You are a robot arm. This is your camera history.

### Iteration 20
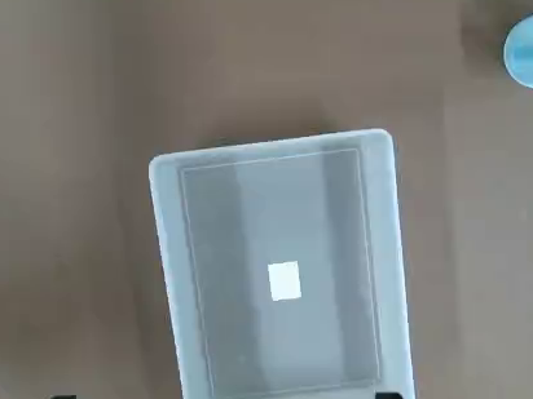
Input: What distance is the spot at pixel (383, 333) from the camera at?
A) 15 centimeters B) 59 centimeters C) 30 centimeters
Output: B
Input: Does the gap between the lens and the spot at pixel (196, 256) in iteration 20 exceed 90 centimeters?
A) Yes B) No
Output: B

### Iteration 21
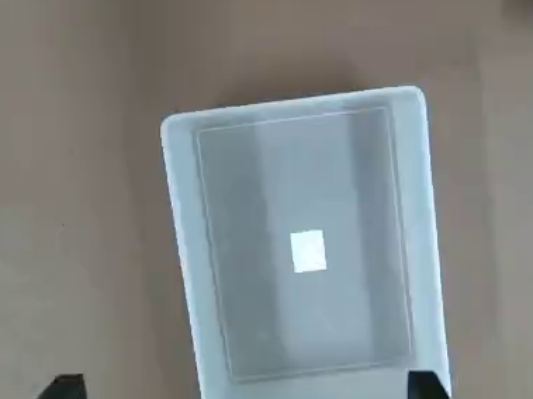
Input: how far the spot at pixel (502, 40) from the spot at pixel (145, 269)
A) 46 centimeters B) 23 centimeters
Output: A
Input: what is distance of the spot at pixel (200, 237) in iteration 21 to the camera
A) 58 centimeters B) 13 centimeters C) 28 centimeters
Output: A

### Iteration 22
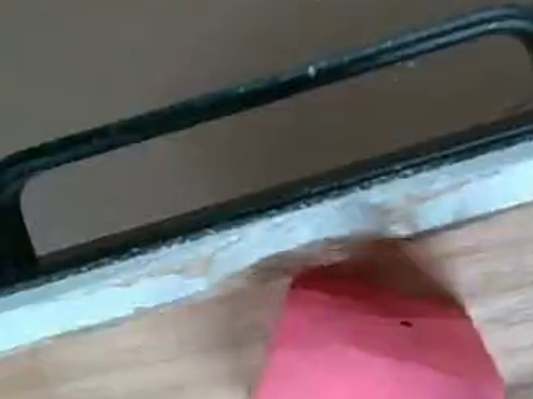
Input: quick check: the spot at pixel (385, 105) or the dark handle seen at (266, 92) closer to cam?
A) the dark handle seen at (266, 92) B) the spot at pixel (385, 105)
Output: A
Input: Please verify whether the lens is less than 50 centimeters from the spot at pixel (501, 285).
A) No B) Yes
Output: B

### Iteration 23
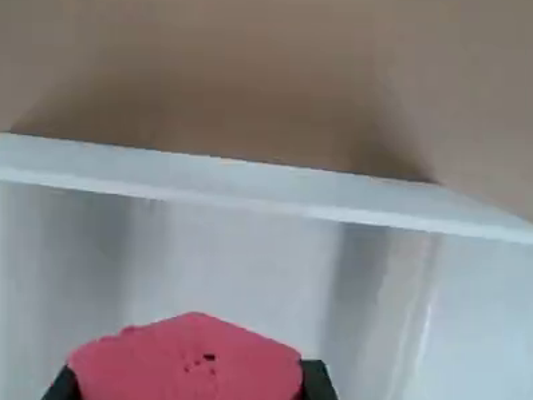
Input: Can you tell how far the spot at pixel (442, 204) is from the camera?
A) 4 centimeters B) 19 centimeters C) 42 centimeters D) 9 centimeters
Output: B
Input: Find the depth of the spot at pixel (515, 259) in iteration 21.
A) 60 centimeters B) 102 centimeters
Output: A
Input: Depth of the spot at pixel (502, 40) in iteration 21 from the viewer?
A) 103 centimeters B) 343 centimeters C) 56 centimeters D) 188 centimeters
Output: C
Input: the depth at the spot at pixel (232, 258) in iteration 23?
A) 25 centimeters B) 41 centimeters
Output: A
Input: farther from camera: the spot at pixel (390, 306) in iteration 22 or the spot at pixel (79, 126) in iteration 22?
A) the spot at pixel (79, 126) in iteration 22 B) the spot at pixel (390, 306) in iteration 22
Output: A
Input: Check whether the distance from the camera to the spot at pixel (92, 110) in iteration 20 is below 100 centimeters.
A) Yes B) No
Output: A
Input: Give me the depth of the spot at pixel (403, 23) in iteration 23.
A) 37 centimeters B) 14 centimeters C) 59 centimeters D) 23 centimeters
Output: D
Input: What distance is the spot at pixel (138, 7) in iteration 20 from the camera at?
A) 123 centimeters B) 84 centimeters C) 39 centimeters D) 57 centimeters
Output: D
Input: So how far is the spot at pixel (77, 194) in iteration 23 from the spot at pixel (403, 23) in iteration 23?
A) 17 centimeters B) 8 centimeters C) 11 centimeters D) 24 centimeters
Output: A
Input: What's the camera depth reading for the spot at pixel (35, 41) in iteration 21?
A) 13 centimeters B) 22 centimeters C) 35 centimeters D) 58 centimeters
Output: D
